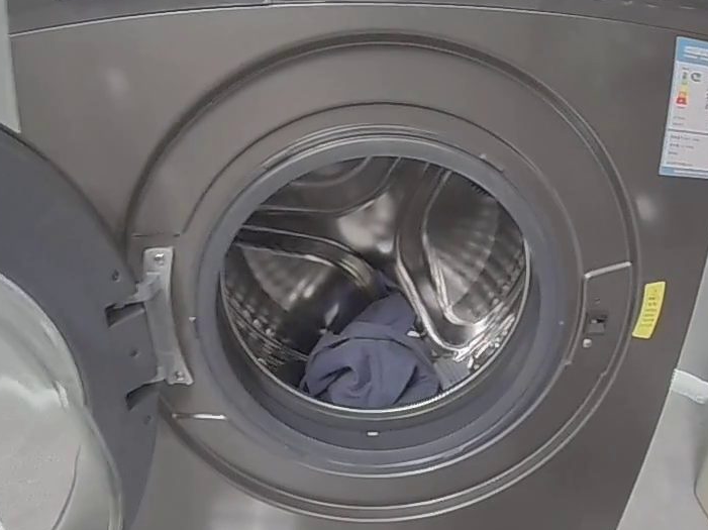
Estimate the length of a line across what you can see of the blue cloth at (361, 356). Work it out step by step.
Real size ≈ 10.4 cm
Edge pixels: (348, 323), (381, 408)
Size in pixels = √((381 − 348)² + (408 − 323)²) = 91 px
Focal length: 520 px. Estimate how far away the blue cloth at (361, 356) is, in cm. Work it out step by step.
Depth = focal length × real size / size in pixels = 520 × 10.4 / 91 = 59.4 cm
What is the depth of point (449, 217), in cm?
69.8
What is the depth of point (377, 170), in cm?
66.8
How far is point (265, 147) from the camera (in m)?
0.388
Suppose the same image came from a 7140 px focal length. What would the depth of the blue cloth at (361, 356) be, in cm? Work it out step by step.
Depth = focal length × real size / size in pixels = 7140 × 10.4 / 91 = 816.0 cm
